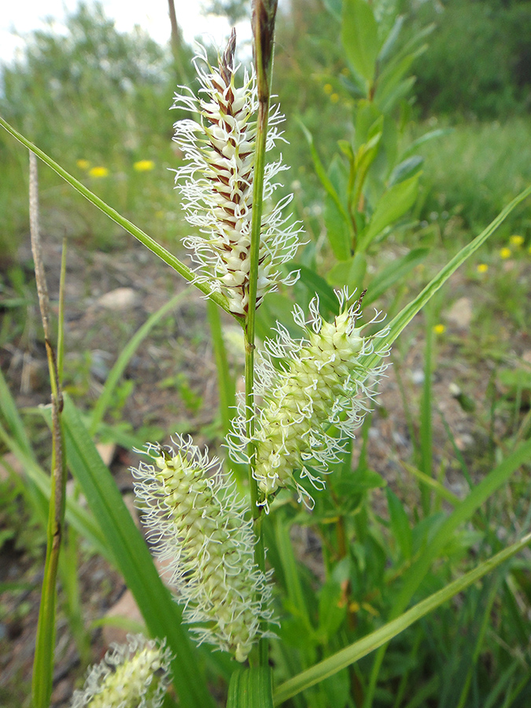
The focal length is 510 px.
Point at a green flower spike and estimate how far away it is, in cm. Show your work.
Location: (204, 545)
Opposite edges: (161, 446), (248, 654)
Apparent size = √((248 − 161)² + (654 − 446)²) = 225 px
Real size ≈ 3.3 cm
Depth = focal length × real size ÷ apparent size = 510 × 3.3 ÷ 225 = 7.5 cm
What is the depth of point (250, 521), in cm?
7.1
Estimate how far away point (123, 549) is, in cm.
9.2
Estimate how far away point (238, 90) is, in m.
0.06
